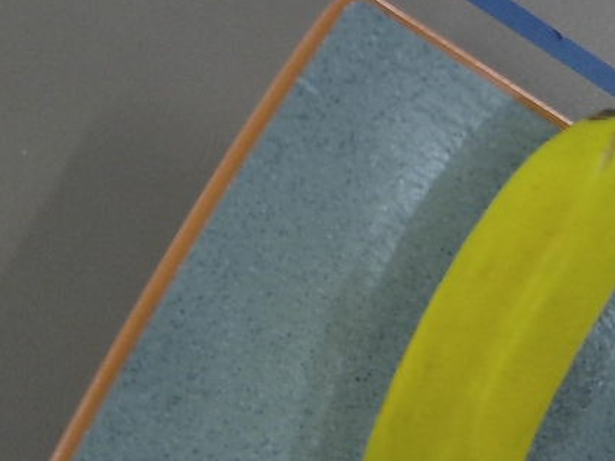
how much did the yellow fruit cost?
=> can't tell from the photo.
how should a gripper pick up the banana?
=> grip it gently around the middle so it doesn't get bruised.
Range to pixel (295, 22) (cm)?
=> approx. 23.9 centimeters
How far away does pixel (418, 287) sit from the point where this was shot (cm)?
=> approx. 19.9 centimeters
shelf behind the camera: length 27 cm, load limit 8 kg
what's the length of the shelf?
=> 27 cm
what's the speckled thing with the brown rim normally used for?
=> it looks like a plate or tray, so it's normally used for serving or holding food.
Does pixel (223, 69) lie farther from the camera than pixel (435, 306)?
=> yes
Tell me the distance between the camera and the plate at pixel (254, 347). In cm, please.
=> approx. 18.4 centimeters
